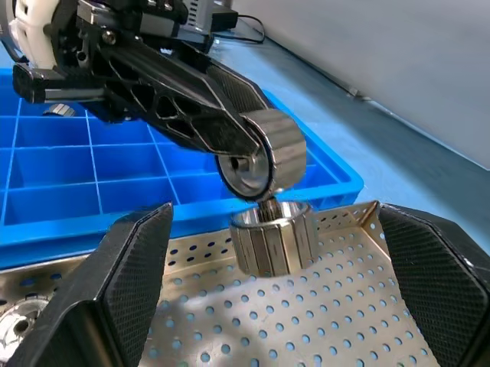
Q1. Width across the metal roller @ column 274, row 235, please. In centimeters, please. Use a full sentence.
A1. The real-world width of the metal roller @ column 274, row 235 is close to 3.4 centimeters.

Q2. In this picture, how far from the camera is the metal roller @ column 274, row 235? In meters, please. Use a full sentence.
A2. Measured from the camera, the metal roller @ column 274, row 235 is 0.113 meters away.

